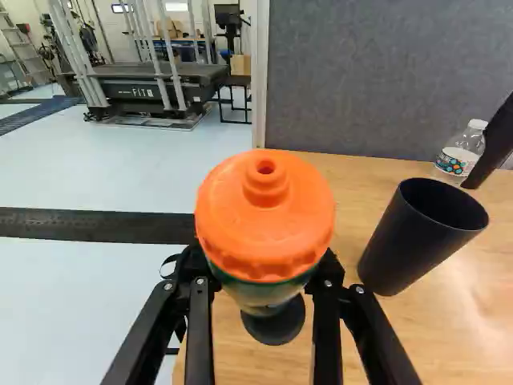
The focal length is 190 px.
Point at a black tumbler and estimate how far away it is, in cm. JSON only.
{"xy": [430, 220], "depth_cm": 19.0}
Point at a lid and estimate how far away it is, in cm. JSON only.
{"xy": [476, 123], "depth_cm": 35.0}
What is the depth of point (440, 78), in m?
0.498
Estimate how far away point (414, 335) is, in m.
0.261
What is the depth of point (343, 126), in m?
0.604
